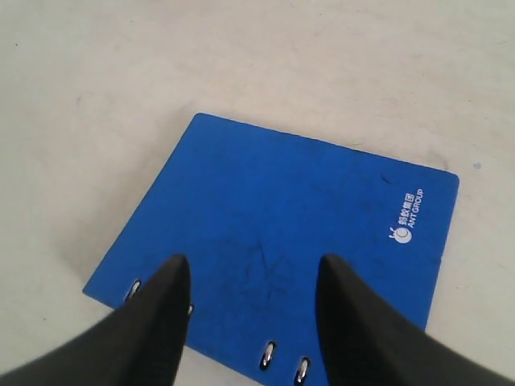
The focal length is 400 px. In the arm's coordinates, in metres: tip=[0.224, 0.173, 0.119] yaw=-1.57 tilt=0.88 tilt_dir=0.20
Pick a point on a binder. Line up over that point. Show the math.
Binder: at (282, 202)
Spot straight below the gripper: (298, 331)
Gap right in the image ≈ -0.007 m
Gap up in the image ≈ 0.079 m
Image right, in the arm's axes = (cos(yaw), sin(yaw)) = (cos(-1.57), sin(-1.57)) = (0.001, -1.000)
Image up, in the arm's axes = (-sin(yaw), cos(yaw)) = (1.000, 0.001)
Move = gap right × image right + gap up × image up = -0.007 × (0.001, -1.000) + 0.079 × (1.000, 0.001) = (0.079, 0.007) m
Goal = tip + move = (0.224, 0.173) + (0.079, 0.007) = (0.303, 0.180) m
Length of the move = √(0.079² + 0.007²) = 0.079 m
Lined up before the move (within 0.02 m)? 0.079 ≥ 0.02, so no
